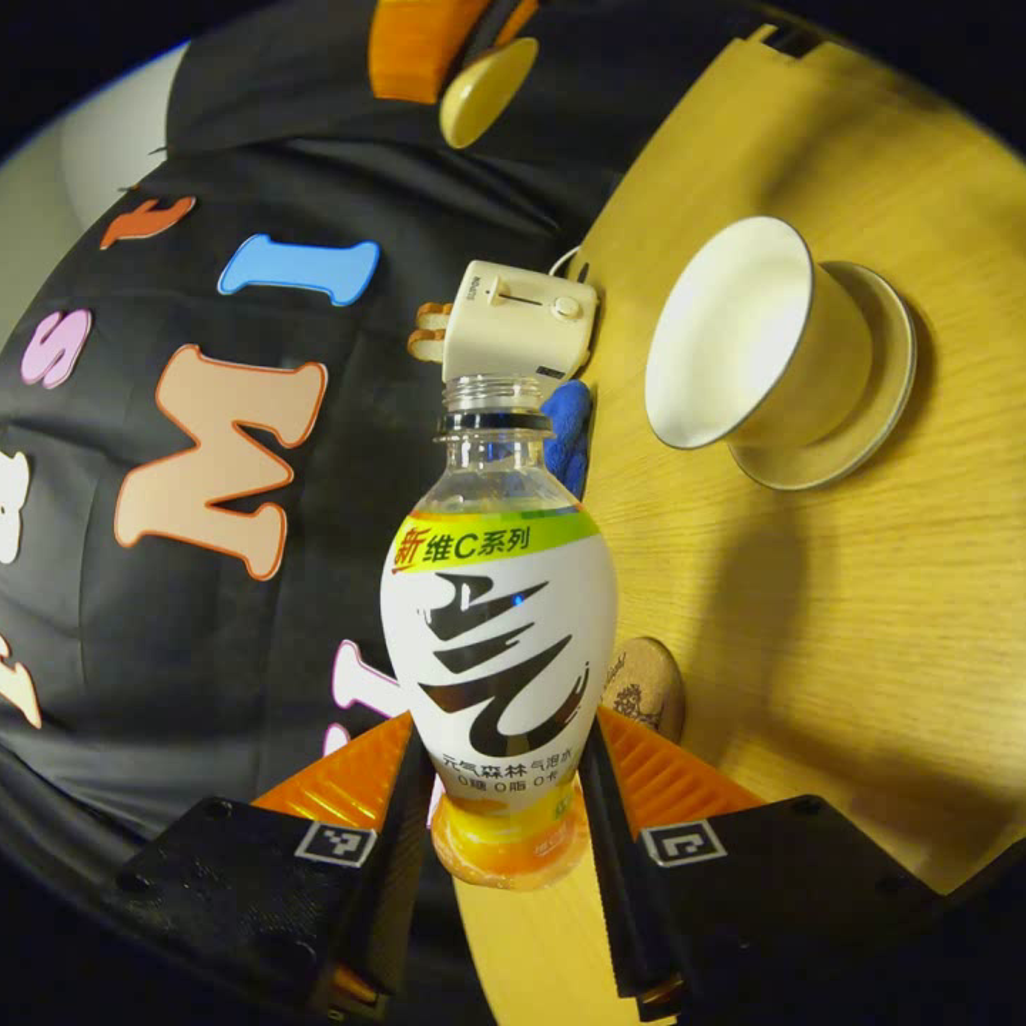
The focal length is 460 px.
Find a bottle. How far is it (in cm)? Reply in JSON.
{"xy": [500, 586], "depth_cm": 8.7}
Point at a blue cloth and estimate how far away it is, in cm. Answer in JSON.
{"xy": [570, 403], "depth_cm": 37.6}
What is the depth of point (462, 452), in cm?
10.2
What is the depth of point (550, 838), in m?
0.109
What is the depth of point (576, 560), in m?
0.092
